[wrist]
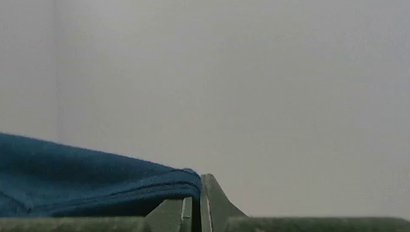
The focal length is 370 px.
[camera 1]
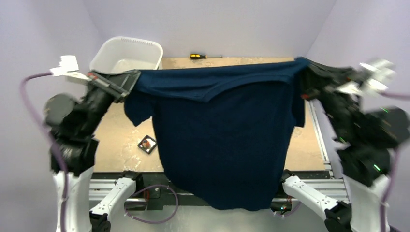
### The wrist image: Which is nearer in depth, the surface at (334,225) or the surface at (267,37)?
The nearer one is the surface at (334,225).

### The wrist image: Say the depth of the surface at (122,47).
36.4 inches.

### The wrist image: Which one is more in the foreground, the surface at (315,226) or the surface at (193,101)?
Should be the surface at (315,226).

